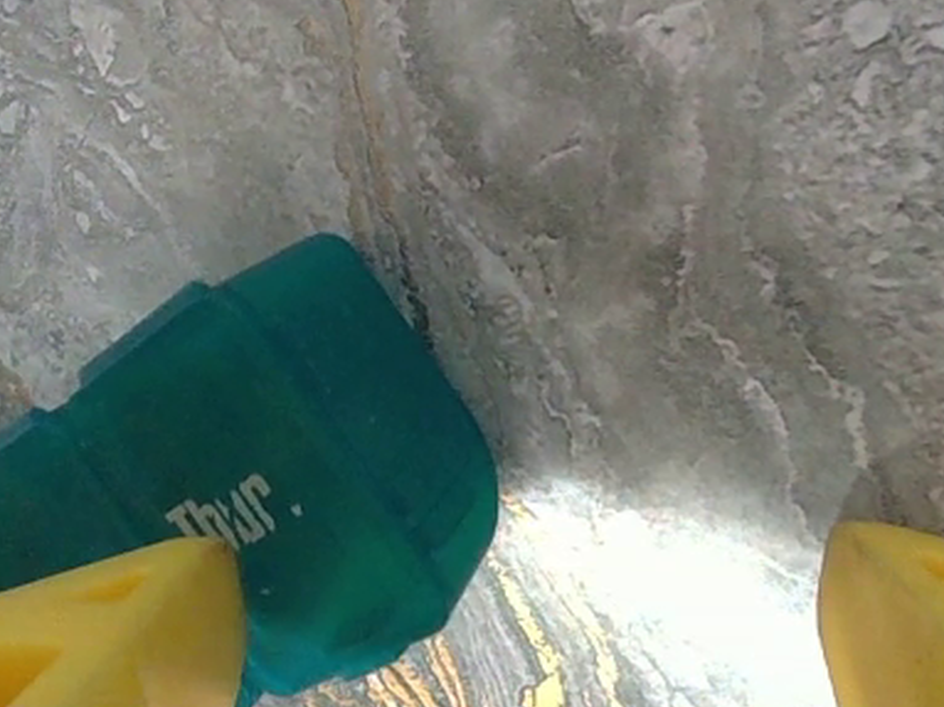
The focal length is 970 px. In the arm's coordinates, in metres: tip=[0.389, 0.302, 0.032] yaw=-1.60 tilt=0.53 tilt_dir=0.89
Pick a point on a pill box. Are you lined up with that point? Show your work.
Pill box: pixel (260, 461)
Spot straight below the gripper: (581, 520)
Gap right in the image ≈ -0.022 m
Gap up in the image ≈ 0.012 m
Image right, in the arm's axes = (cos(yaw), sin(yaw)) = (cos(-1.60), sin(-1.60)) = (-0.029, -1.000)
Image up, in the arm's axes = (-sin(yaw), cos(yaw)) = (1.000, -0.029)
Move = gap right × image right + gap up × image up = -0.022 × (-0.029, -1.000) + 0.012 × (1.000, -0.029) = (0.013, 0.022) m
Target = tip + move = (0.389, 0.302) + (0.013, 0.022) = (0.402, 0.324) m
Length of the move = √(0.013² + 0.022²) = 0.026 m
Lined up (within 0.02 m)? 0.026 ≥ 0.02, so no
